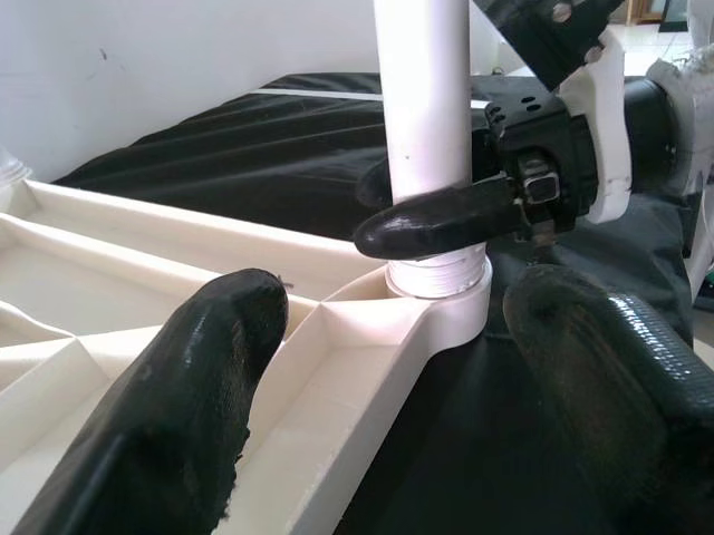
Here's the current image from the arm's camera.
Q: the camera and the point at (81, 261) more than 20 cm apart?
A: Yes.
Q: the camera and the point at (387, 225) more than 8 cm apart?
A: Yes.
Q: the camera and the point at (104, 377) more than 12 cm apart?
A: Yes.
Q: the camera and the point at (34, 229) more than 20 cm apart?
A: Yes.
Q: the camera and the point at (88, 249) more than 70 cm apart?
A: No.
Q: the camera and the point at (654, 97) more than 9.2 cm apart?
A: Yes.
